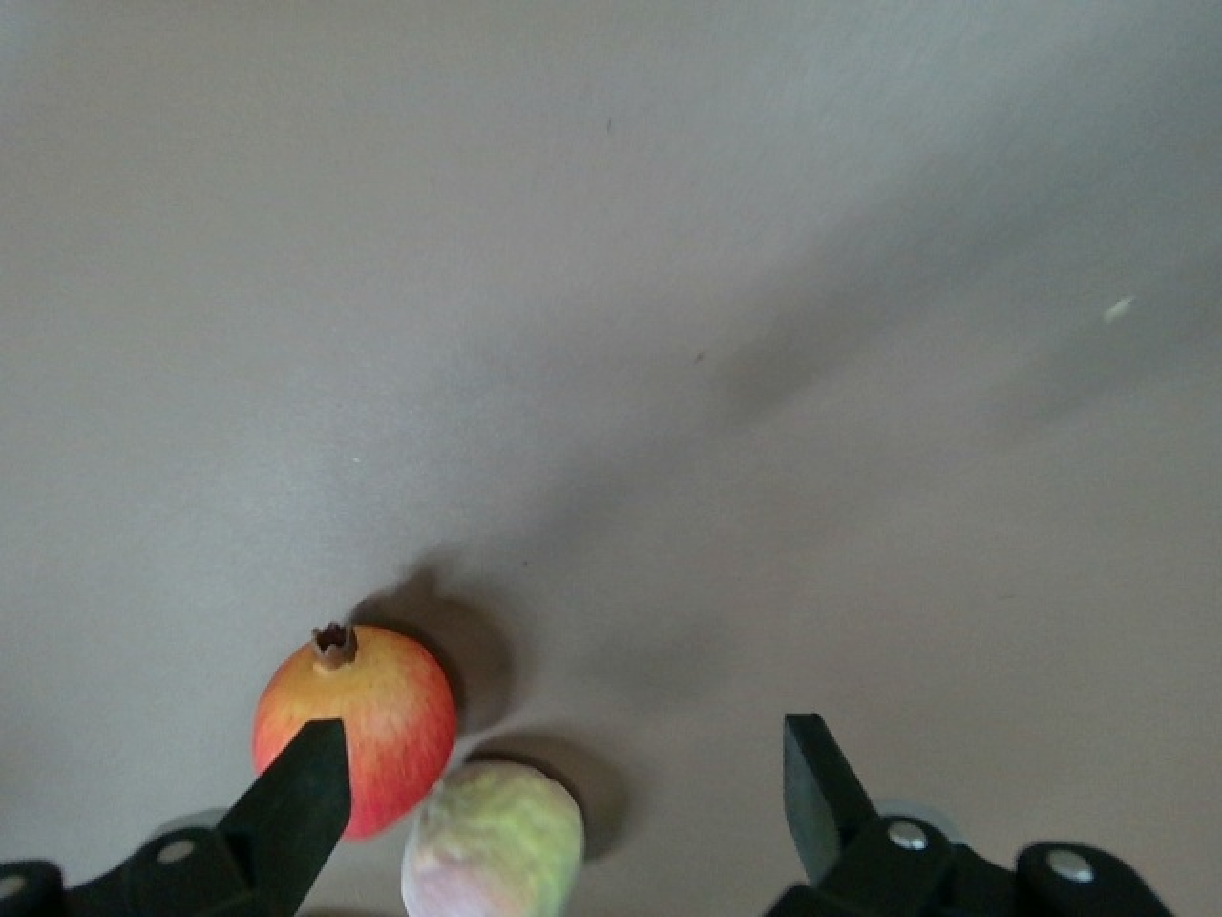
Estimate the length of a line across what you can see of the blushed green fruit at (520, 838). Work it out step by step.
True size ~ 7.0 cm
Edges: (409, 838), (583, 838)
Apparent size = 583 - 409 = 174 px
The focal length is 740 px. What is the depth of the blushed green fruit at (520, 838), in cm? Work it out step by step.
Depth = focal length * true size / apparent size = 740 * 7.0 / 174 = 29.8 cm
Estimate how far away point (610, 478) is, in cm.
27.3
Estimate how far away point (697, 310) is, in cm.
24.8
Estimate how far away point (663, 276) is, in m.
0.246
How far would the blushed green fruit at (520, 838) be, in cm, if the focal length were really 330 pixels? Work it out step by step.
Depth = focal length * true size / apparent size = 330 * 7.0 / 174 = 13.3 cm
